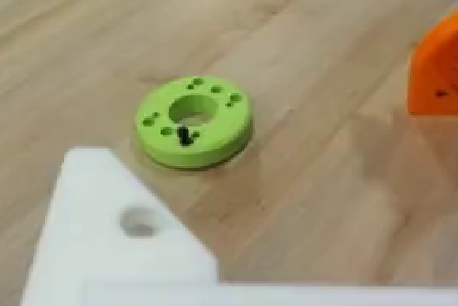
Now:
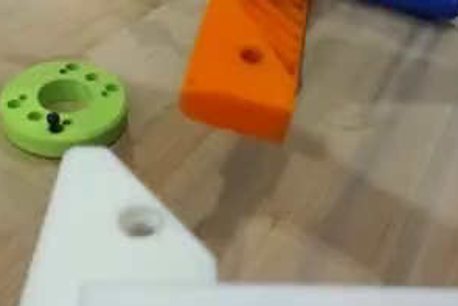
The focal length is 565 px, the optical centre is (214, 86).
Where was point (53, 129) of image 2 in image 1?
[184, 142]
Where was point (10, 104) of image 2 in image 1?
[145, 123]
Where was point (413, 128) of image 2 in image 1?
out of view
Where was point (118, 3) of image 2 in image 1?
[240, 15]
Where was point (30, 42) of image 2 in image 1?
[161, 62]
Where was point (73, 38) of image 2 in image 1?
[200, 53]
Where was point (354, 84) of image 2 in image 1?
out of view
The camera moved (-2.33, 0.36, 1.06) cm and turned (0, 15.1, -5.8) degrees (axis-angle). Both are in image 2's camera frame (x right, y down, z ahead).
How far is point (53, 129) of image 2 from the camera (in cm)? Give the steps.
In image 1: (184, 142)
Lens distortion: small
With the camera's turn undone = (184, 142) rotated by (0, -15.1, 5.8) degrees = (23, 134)
Parallax in x = 23 − 53 = -30 px
Pixels from centre = 23 − 214 = -191 px
Depth = (focal length × move right − pixels from centre × move ahead) ÷ parallax = (565 × (-2.33) − (-191) × 1.06) ÷ (-30) = (-1316.45 − (-202.46)) ÷ (-30) = -1113.99 ÷ (-30) = 37.1 cm
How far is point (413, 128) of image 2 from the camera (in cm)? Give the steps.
In image 1: out of view, so can't triangulate
Estimated depth ≈ 46.1 cm
